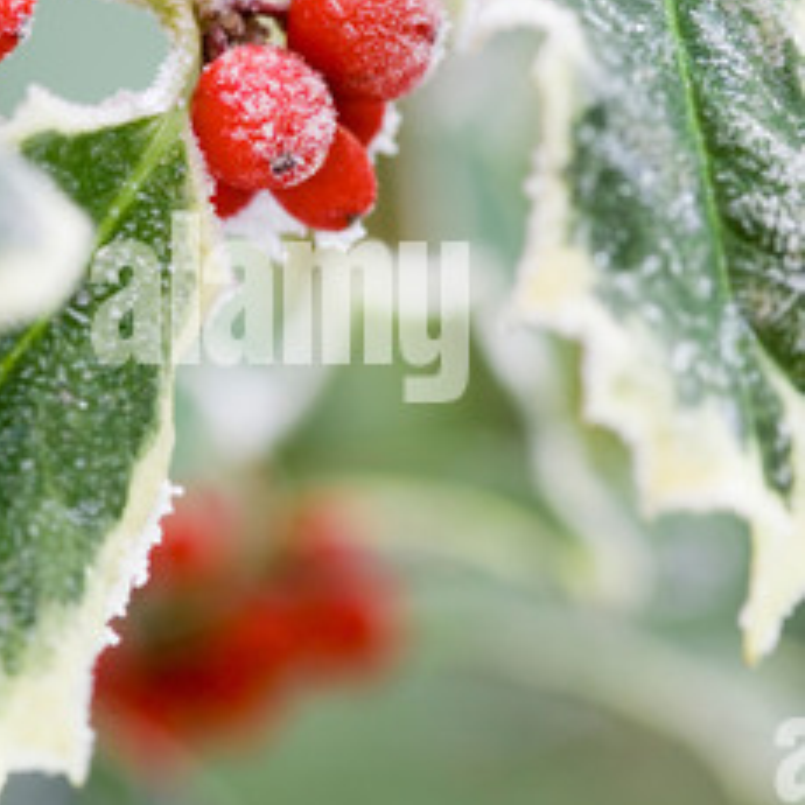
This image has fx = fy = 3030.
<question>What's the camera's distance to the cluster of red berry at (243, 624)? Roughly is fine.</question>
<answer>approx. 22 cm</answer>
<question>Quick one: depth of pixel (460, 411)? Roughly is fine.</question>
<answer>approx. 23 cm</answer>
<question>Is it the case that pixel (673, 572) lies farther from the camera than pixel (12, 425)?</question>
<answer>yes</answer>
<question>Depth of pixel (502, 481) from the viewer? Roughly is fine.</question>
<answer>approx. 22 cm</answer>
